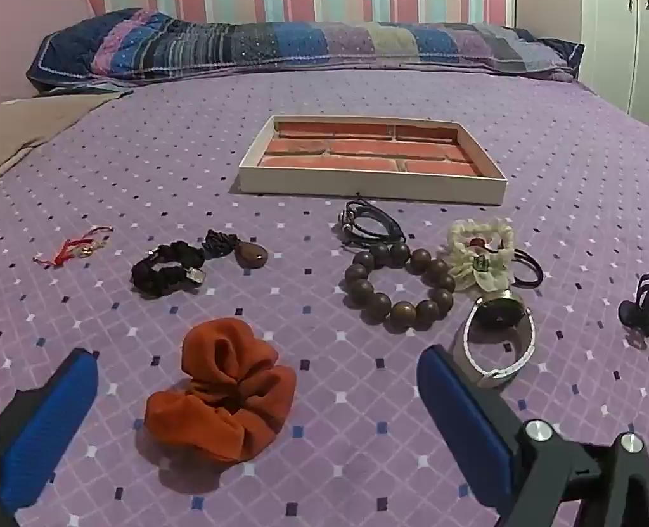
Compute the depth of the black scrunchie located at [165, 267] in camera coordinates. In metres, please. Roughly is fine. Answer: 0.32 m.
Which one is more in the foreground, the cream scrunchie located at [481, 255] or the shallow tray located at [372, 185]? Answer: The cream scrunchie.
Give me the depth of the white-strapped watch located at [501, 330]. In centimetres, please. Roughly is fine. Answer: 30 cm.
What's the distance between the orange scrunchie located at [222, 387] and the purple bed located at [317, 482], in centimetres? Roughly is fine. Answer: 8 cm.
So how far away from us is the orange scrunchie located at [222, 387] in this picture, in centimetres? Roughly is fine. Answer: 22 cm.
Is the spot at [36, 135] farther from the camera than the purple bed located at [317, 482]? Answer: Yes.
